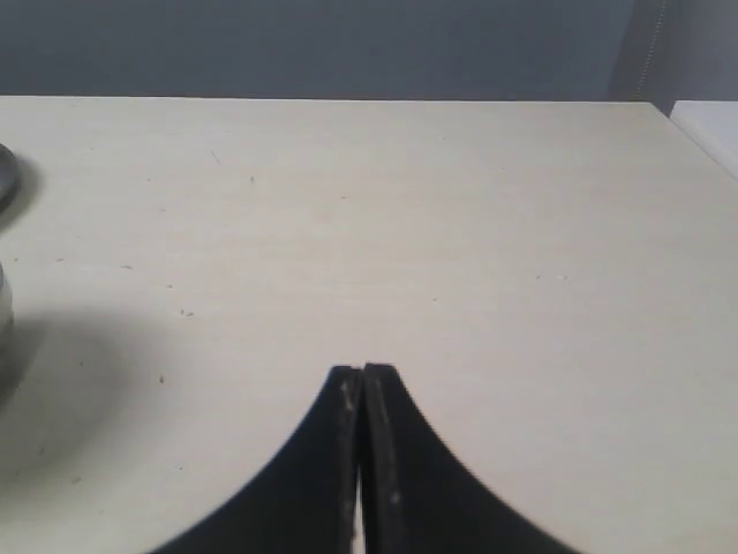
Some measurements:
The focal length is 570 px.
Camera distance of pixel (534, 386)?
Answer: 32.9 centimeters.
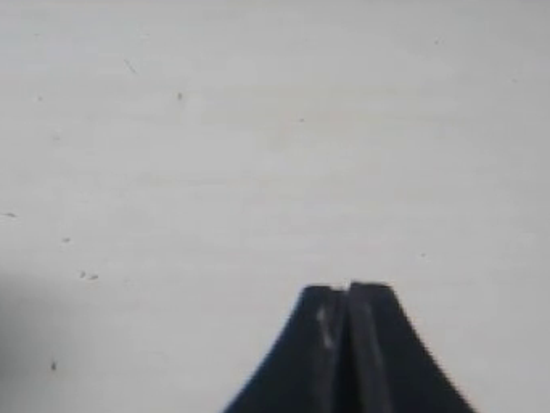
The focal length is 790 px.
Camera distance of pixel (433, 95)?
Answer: 52.3 centimeters.
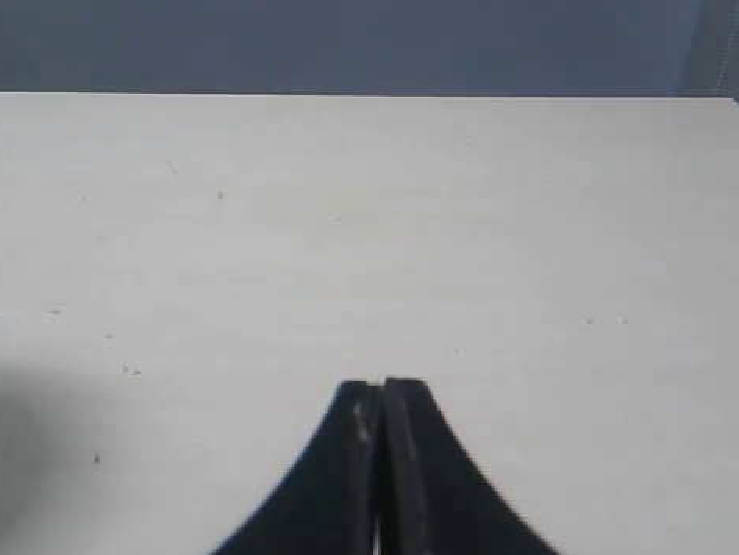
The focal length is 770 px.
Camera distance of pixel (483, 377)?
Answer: 38.6 centimeters.
